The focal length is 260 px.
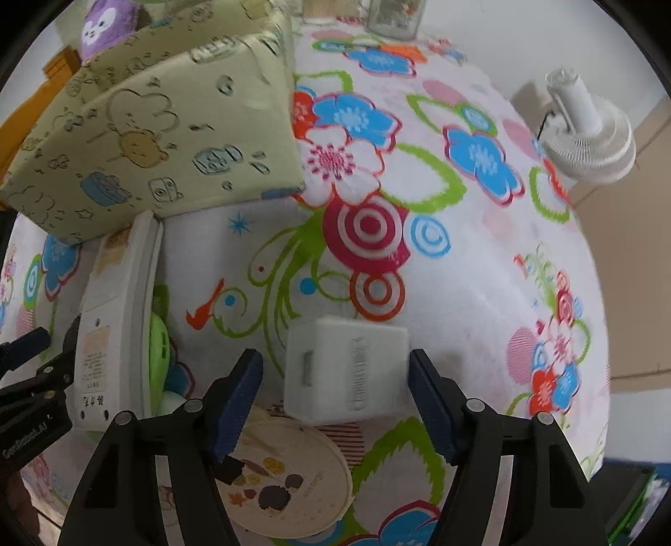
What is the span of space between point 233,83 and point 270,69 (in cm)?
1.4

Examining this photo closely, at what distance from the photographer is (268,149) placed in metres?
0.10

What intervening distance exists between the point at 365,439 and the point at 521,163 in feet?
0.85

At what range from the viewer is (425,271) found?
0.14m

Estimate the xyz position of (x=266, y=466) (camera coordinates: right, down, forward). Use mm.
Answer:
(-32, 85, 99)

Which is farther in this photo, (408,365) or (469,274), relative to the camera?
(469,274)

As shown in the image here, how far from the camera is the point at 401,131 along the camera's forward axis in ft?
0.55

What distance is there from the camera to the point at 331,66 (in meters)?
0.19

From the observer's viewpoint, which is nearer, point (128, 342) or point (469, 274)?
point (128, 342)

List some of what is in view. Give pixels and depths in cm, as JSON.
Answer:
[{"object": "white charger", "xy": [347, 373], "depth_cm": 8.9}]

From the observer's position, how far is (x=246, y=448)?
101 mm

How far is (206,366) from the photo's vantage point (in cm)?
11.8

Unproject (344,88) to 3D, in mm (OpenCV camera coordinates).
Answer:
(10, -178, 181)

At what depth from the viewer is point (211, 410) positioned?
69 mm

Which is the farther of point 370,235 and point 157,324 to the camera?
point 370,235

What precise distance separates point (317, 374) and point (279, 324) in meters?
0.05

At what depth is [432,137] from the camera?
0.17 metres

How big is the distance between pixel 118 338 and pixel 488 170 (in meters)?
0.26
